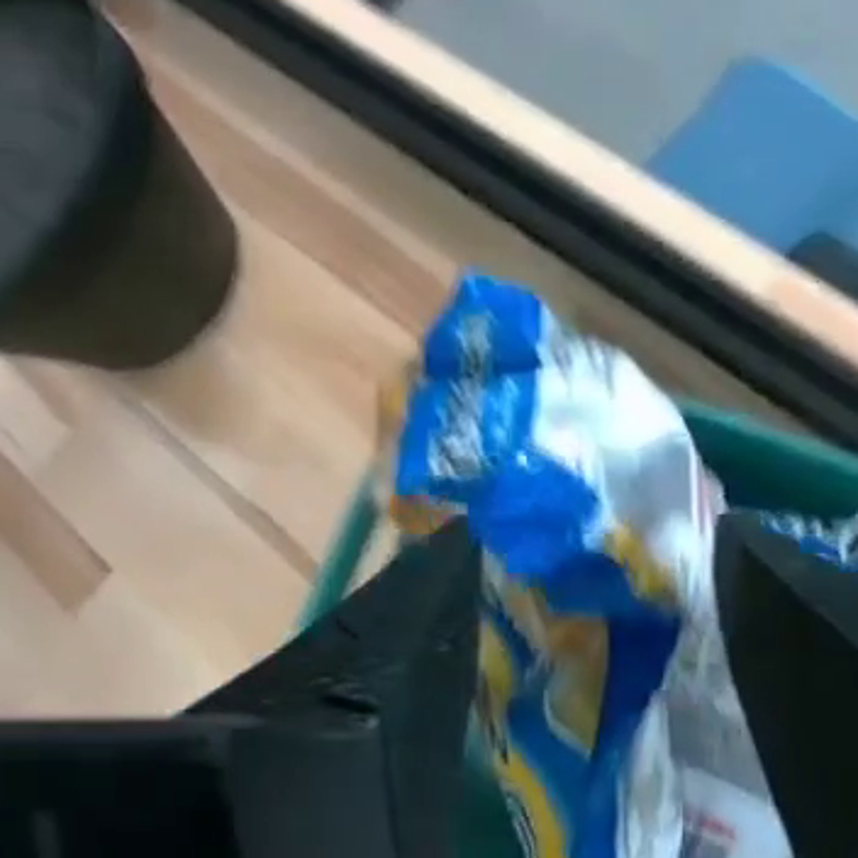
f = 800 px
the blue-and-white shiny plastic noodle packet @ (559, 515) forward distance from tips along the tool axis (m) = 0.020
